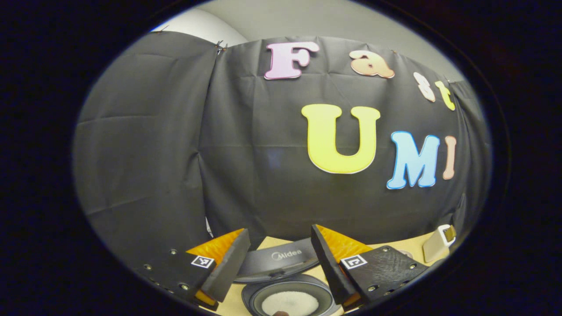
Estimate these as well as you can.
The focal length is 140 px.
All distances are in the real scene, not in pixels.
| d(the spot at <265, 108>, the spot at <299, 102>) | 163 millimeters |
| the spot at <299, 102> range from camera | 579 millimeters |
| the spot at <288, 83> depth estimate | 579 millimeters |
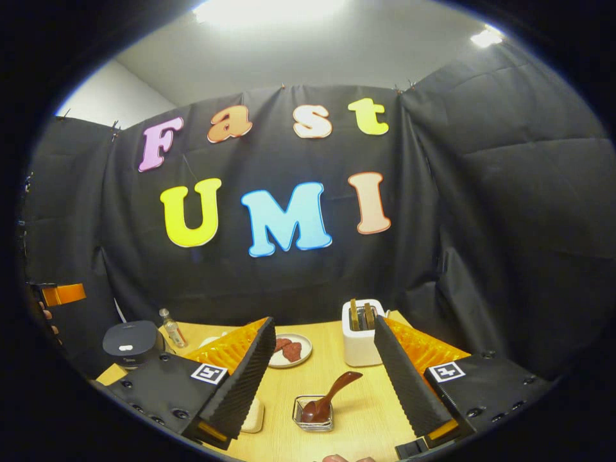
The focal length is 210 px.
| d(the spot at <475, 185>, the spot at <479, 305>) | 582 millimeters |
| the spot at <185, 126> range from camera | 841 millimeters |
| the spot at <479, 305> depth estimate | 589 millimeters |
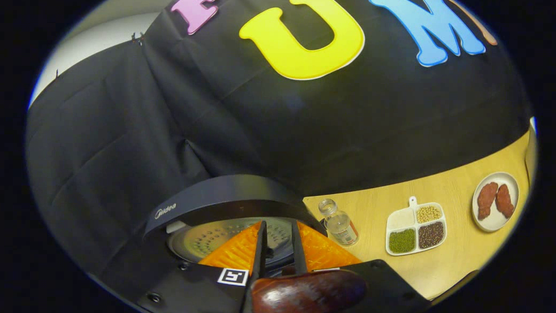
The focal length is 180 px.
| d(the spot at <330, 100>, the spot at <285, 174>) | 333 millimeters |
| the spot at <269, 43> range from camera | 391 millimeters |
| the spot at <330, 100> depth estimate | 435 millimeters |
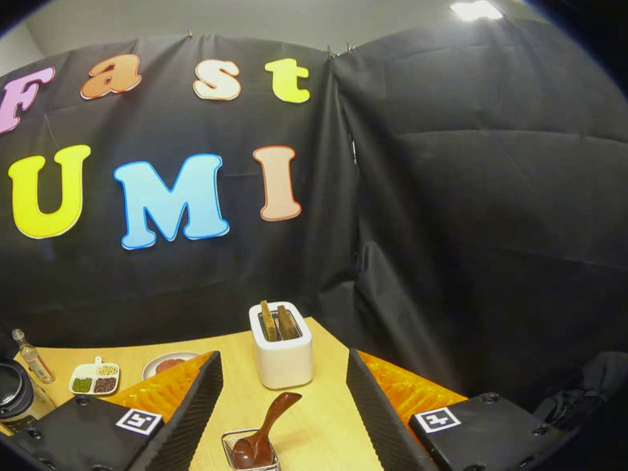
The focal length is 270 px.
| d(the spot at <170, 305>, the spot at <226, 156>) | 620 millimeters |
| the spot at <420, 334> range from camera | 832 millimeters |
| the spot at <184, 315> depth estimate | 770 millimeters |
